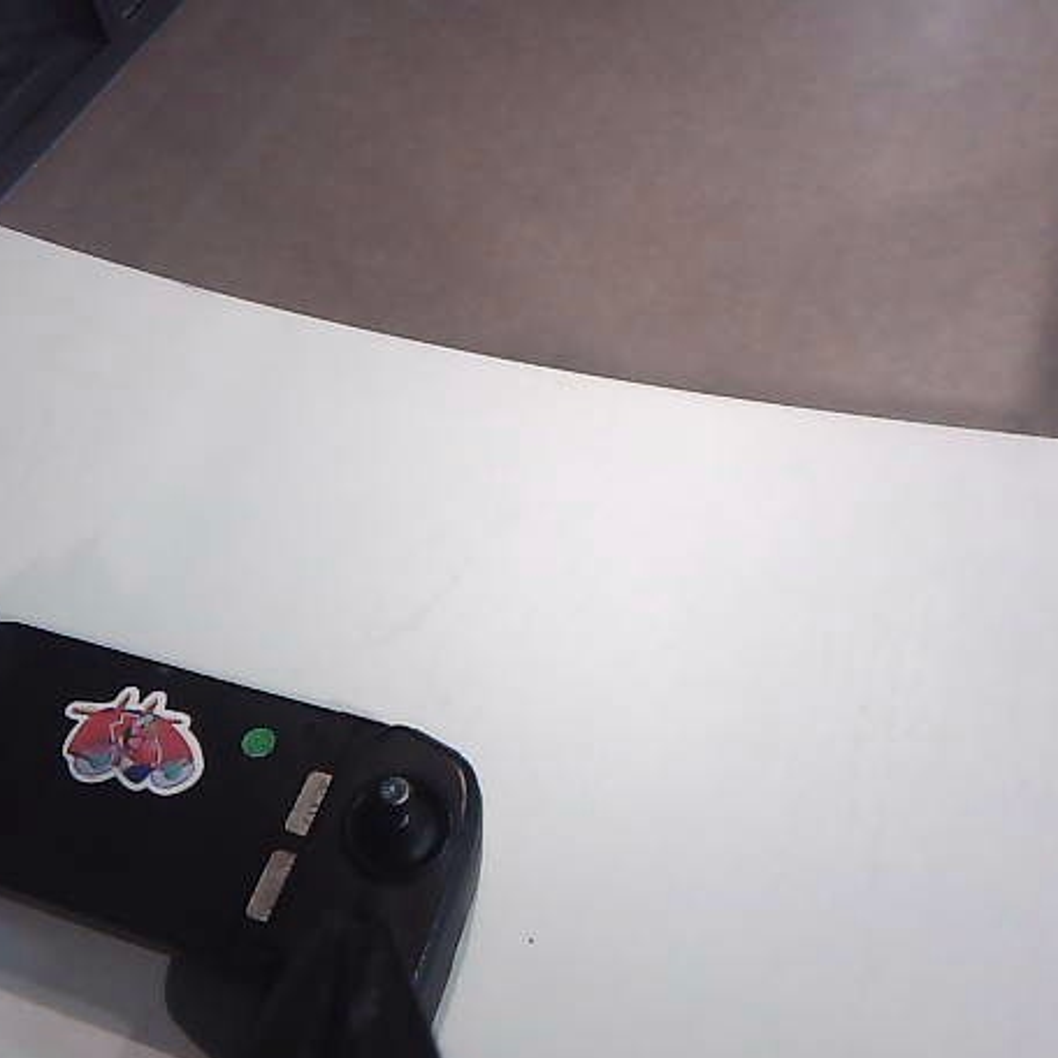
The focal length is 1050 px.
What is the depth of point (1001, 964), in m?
0.291
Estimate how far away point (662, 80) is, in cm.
168.9
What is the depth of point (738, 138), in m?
1.593
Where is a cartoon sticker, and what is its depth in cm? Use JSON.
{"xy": [128, 741], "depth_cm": 32.1}
